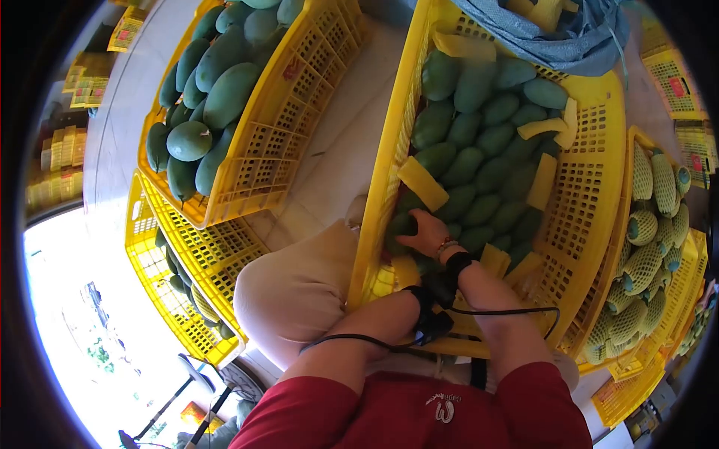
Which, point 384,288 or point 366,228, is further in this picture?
point 384,288

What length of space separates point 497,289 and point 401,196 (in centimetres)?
34.0

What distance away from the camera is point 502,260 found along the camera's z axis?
47.1 centimetres

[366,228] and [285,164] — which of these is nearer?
[366,228]

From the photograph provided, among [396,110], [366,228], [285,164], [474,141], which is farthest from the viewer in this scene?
[285,164]

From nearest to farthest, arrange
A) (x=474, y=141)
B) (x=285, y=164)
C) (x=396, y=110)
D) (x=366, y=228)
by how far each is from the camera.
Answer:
(x=396, y=110) < (x=366, y=228) < (x=474, y=141) < (x=285, y=164)

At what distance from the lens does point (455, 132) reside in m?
0.456

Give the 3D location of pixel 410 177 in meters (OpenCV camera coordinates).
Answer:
(0.069, -0.095, 0.445)

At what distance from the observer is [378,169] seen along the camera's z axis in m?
0.274

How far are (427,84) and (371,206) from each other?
0.295 metres

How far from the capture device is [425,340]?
308mm

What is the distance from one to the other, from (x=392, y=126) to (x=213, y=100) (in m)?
0.308

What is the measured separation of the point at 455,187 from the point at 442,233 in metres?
0.126

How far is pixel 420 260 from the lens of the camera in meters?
0.537

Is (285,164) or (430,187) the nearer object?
(430,187)

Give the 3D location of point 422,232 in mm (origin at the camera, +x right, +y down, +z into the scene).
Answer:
(91, 12, 441)

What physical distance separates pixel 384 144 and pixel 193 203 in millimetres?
408

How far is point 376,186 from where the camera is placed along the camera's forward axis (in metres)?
0.280

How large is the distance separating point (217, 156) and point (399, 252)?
0.467m

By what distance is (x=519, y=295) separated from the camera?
0.490 meters

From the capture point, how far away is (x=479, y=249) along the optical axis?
0.520 meters

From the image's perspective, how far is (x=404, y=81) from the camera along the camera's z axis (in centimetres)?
24.6

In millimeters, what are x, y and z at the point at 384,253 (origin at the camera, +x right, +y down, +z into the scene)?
(22, 72, 589)
